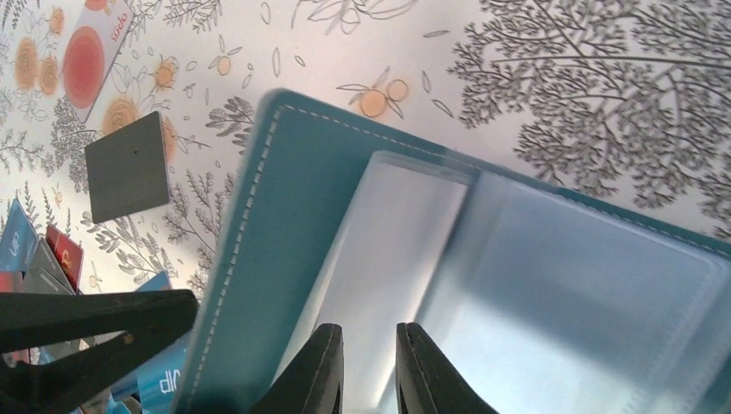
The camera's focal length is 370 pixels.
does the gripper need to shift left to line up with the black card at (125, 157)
Yes.

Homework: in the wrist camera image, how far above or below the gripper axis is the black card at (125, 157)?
Up by 4 mm.

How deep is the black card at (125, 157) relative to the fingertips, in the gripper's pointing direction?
142 mm.

